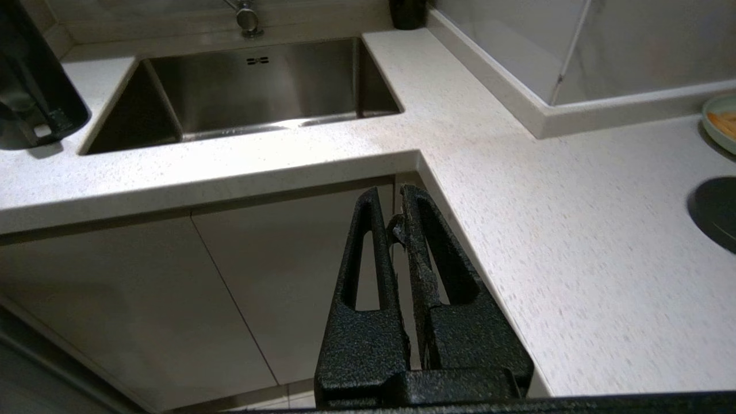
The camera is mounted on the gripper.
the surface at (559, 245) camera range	405mm
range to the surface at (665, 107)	566mm
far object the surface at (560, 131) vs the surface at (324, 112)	the surface at (324, 112)
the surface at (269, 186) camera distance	528mm
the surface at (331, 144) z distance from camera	552mm
